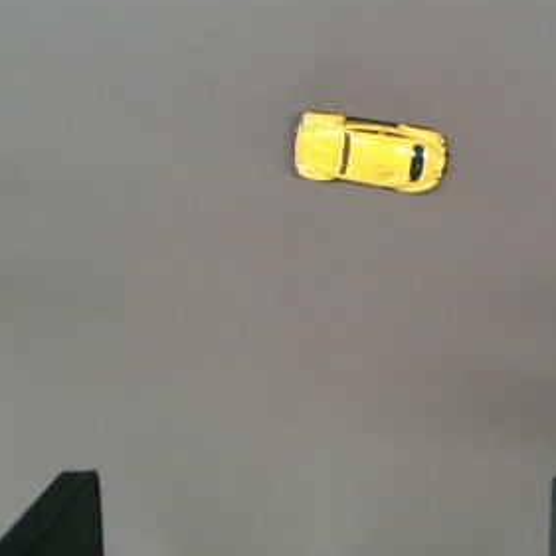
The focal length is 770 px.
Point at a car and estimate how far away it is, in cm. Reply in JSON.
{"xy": [369, 153], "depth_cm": 52.3}
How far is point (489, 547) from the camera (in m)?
0.624
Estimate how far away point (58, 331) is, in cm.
59.2
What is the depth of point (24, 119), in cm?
55.7
